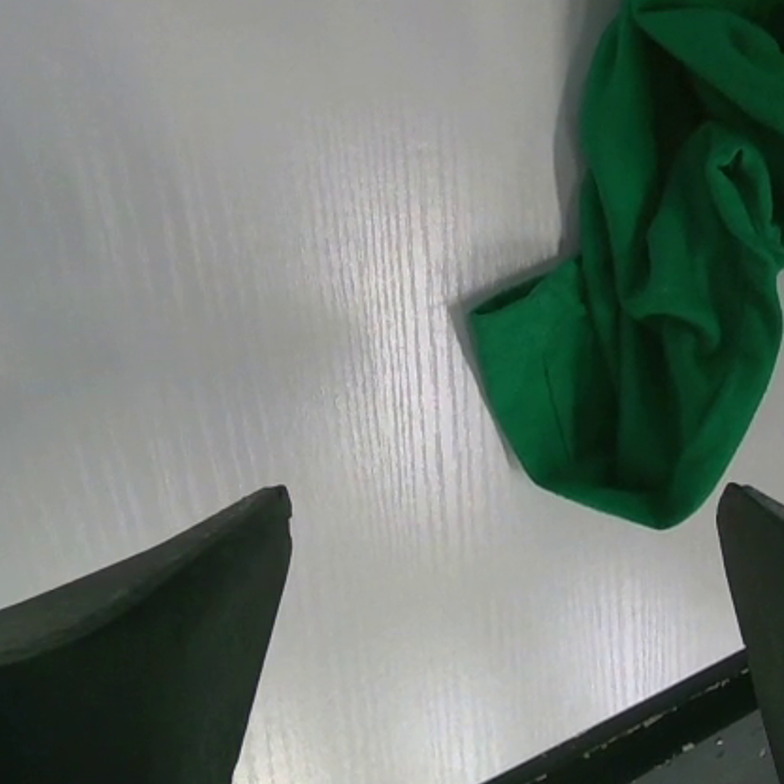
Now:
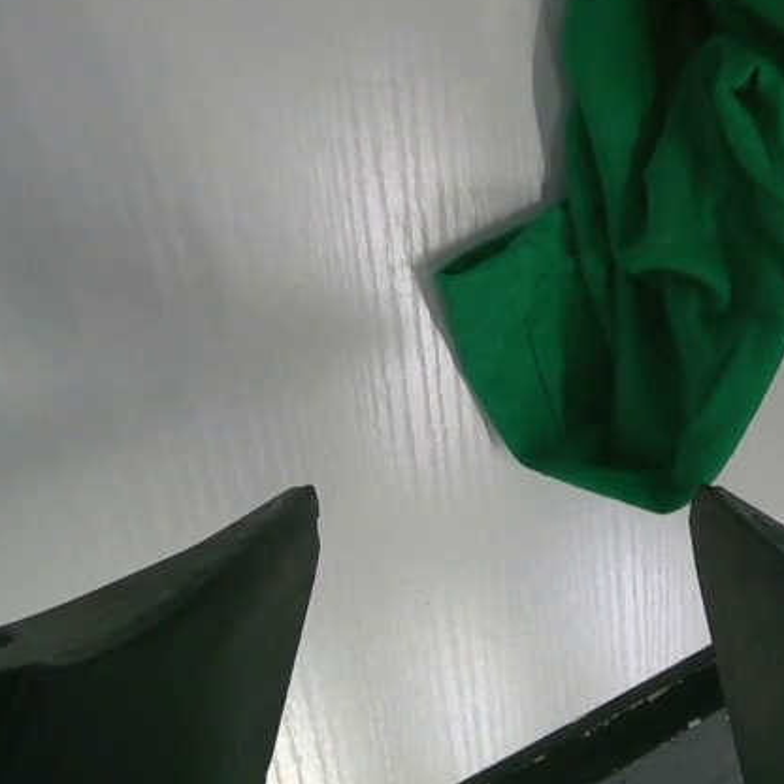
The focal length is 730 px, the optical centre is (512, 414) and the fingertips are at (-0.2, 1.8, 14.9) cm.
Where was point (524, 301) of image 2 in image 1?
[543, 339]
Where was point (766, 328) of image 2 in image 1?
[749, 365]
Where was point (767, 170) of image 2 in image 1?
[750, 232]
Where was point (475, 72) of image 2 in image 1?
[505, 146]
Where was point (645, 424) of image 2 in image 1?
[645, 450]
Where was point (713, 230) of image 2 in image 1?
[705, 282]
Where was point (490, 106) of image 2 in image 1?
[518, 174]
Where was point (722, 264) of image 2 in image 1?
[713, 310]
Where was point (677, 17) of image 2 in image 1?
[675, 106]
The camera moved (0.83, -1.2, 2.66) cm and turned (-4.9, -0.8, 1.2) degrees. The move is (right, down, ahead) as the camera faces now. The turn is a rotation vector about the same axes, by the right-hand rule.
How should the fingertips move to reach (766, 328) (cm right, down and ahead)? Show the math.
In image 1: (749, 365)
Lens distortion: small
Without the rotation = (749, 365) rotated by (4.9, 0.8, -1.2) degrees = (761, 296)
Shift in y = 296 - 328 = -32 px
Pixels from centre = 296 - 414 = -118 px
Depth = (focal length * move down - pixels from centre * move ahead) / shift = (730 * (-1.2) - (-118) * 2.66) / (-32) = (-876 - (-313.88)) / (-32) = -562.12 / (-32) = 17.6 cm
Right of the camera = (x - centre x) * depth / focal length = (766 - 512) * 17.6 / 730 = 6.1 cm
Down from the camera = (y - centre y) * depth / focal length = (328 - 414) * 17.6 / 730 = -2.1 cm
From the fingertips = (right, down, depth) - fingertips = (6.1, -2.1, 17.6) - (-0.2, 1.8, 14.9) = (6.3, -3.9, 2.7) cm
Between the fingers? no
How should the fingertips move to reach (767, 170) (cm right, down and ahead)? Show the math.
In image 1: (750, 232)
Lens distortion: small
Without the rotation = (750, 232) rotated by (4.9, 0.8, -1.2) degrees = (763, 158)
Shift in y = 158 - 170 = -12 px
Pixels from centre = 158 - 414 = -256 px
Depth = (focal length * move down - pixels from centre * move ahead) / shift = (730 * (-1.2) - (-256) * 2.66) / (-12) = (-876 - (-680.96)) / (-12) = -195.04 / (-12) = 16.3 cm
Right of the camera = (x - centre x) * depth / focal length = (767 - 512) * 16.3 / 730 = 5.7 cm
Down from the camera = (y - centre y) * depth / focal length = (170 - 414) * 16.3 / 730 = -5.4 cm
From the fingertips = (right, down, depth) - fingertips = (5.7, -5.4, 16.3) - (-0.2, 1.8, 14.9) = (5.9, -7.2, 1.4) cm
Between the fingers? no
